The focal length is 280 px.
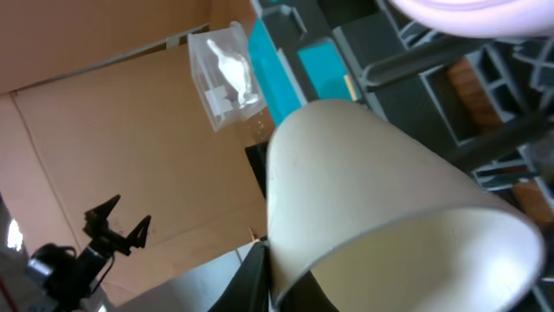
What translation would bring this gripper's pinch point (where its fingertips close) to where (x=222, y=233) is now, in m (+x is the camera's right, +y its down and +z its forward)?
(-0.208, 0.276, 1.015)

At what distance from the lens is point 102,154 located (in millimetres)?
962

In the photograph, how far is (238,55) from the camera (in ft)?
1.952

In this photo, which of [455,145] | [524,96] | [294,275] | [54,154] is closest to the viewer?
[294,275]

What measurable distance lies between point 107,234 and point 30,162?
53.9cm

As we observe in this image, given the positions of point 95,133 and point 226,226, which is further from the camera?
point 226,226

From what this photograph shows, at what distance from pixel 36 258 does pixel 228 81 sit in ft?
1.802

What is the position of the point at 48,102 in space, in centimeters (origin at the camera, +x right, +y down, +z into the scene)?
(-73.5, -17.0, 90.6)

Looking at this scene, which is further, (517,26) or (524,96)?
(524,96)

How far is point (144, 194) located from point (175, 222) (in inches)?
5.91

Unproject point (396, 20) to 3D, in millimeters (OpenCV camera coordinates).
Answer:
(87, -96, 199)

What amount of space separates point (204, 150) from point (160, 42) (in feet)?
1.337

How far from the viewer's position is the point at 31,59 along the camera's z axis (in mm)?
707

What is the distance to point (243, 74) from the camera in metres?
0.605

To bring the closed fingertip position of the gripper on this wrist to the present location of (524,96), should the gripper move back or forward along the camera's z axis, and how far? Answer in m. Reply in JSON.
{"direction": "forward", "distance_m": 0.051}

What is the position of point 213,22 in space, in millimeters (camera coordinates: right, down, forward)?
(-178, -385, 811)

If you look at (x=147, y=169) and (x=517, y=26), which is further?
(x=147, y=169)

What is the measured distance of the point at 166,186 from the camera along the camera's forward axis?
103.3 cm

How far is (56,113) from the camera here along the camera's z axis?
91.3 cm

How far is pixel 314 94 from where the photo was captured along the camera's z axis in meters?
0.184

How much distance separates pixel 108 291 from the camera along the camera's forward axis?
38.36 inches

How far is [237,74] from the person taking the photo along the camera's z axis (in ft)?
2.039

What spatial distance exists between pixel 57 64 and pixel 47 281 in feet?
1.885

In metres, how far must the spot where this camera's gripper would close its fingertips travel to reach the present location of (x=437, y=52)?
0.147

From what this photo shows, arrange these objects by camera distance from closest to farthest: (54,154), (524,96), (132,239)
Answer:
(524,96), (132,239), (54,154)

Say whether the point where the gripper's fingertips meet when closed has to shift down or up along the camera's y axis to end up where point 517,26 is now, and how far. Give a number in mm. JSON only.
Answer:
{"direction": "up", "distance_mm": 67}

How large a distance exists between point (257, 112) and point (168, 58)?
529 mm
